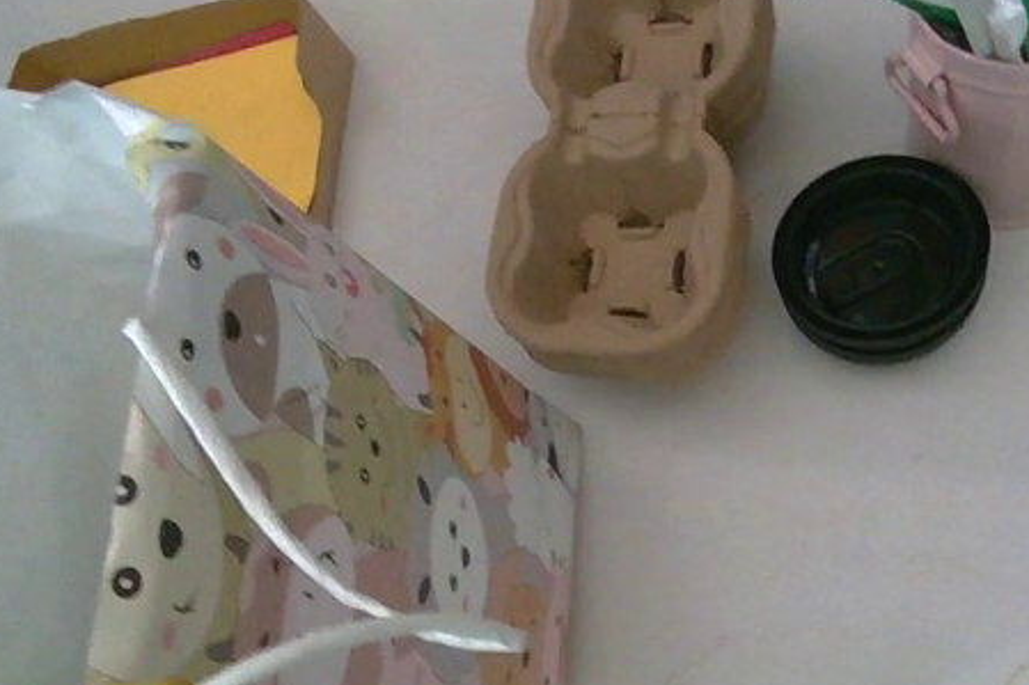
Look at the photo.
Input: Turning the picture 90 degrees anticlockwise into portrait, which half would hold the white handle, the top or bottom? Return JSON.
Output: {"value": "bottom"}
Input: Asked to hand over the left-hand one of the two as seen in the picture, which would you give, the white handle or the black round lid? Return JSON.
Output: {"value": "the white handle"}
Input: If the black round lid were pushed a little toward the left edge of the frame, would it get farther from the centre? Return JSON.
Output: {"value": "no"}
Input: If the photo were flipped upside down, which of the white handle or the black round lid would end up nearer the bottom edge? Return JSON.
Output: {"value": "the black round lid"}
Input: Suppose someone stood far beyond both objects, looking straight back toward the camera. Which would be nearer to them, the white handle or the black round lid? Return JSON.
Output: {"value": "the black round lid"}
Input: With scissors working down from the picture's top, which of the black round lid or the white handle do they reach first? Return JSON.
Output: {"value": "the black round lid"}
